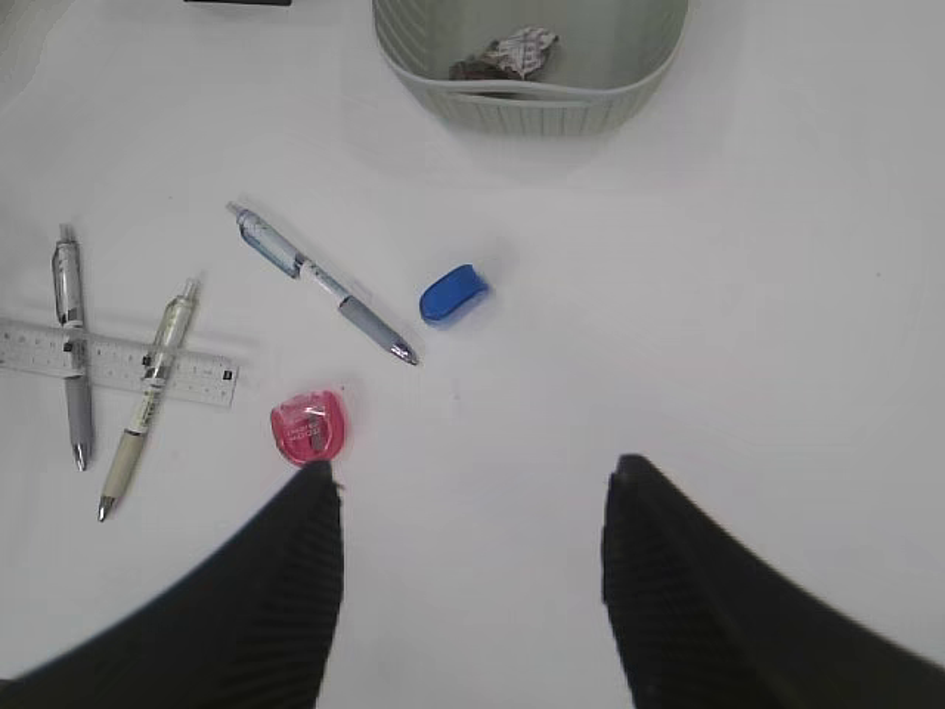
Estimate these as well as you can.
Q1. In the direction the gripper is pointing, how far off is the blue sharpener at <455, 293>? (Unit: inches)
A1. 10.3

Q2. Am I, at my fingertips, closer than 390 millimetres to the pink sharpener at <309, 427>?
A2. Yes

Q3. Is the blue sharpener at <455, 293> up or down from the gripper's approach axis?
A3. down

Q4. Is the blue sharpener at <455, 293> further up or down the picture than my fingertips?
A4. Up

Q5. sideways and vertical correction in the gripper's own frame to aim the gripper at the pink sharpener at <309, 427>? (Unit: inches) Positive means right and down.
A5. (-3.4, 5.8)

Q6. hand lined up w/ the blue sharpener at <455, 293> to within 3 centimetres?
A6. No

